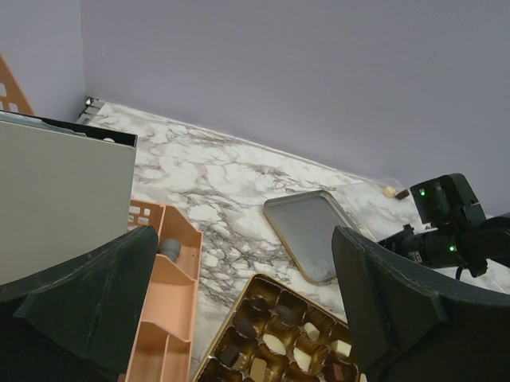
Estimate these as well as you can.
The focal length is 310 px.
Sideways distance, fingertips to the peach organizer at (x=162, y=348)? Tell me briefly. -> 10.1 cm to the left, roughly.
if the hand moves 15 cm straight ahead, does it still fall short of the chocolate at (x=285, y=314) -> No.
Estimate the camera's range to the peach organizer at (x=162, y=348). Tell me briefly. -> Its depth is about 34.8 cm.
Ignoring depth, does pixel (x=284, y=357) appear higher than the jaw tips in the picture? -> No.
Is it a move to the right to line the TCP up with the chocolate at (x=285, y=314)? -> Yes.
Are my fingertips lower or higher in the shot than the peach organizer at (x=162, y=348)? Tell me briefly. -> In the shot, the fingertips appear higher than the peach organizer at (x=162, y=348).
